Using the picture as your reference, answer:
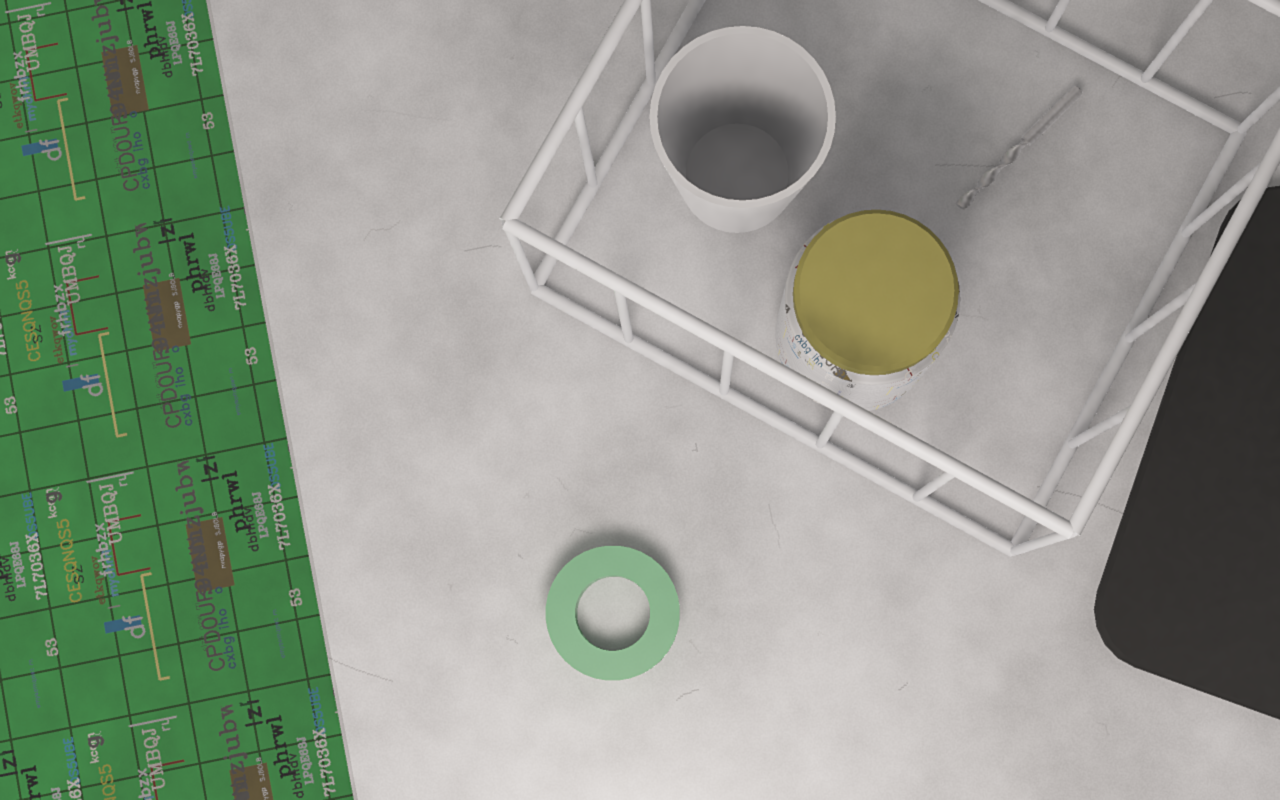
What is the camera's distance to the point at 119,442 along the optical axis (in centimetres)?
189.8

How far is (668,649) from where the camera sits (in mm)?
929

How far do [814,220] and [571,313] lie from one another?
115mm

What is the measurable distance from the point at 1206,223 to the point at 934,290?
0.19m

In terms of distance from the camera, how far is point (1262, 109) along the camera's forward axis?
921 mm

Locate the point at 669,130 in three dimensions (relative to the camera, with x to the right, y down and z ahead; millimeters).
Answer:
(12, -111, 904)

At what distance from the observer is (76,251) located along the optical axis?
1918mm

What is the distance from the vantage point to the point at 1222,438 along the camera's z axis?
37.12 inches

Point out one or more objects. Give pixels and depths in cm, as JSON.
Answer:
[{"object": "jar", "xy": [868, 306], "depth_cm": 83.8}, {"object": "cup", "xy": [741, 124], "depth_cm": 97.0}]

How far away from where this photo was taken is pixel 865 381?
2.803ft

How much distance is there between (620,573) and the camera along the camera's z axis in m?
0.93

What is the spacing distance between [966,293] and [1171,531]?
0.14 meters

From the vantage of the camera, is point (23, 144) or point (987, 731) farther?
point (23, 144)

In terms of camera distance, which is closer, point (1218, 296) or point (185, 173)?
point (1218, 296)

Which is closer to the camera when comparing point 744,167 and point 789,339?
point 789,339

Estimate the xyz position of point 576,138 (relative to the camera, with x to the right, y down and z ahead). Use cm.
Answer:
(-2.8, -11.6, 97.5)

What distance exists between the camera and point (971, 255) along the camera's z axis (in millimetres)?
965

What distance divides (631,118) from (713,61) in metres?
0.08
